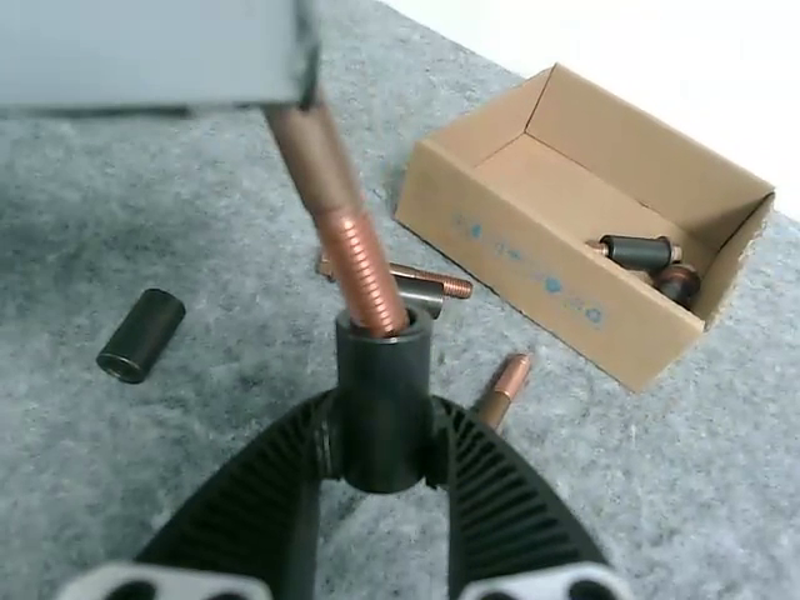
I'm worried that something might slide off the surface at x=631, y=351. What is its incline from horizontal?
about 89°
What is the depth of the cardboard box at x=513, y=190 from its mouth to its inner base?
about 1.9 in
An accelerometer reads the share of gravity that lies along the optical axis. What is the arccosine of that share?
about 43°
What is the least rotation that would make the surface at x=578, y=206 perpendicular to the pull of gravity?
about 1°
